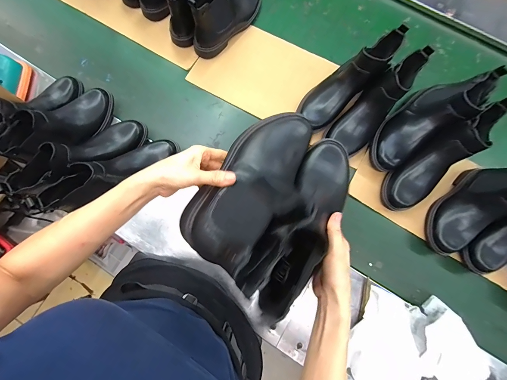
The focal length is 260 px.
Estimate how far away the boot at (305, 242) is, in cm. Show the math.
Edges: (334, 139), (274, 324)
Physical span ≈ 26.0 cm
Apparent span = √((334 − 274)² + (324 − 139)²) = 194 px
Distance = focal length × physical span ÷ apparent span = 260 × 26.0 ÷ 194 = 34.8 cm
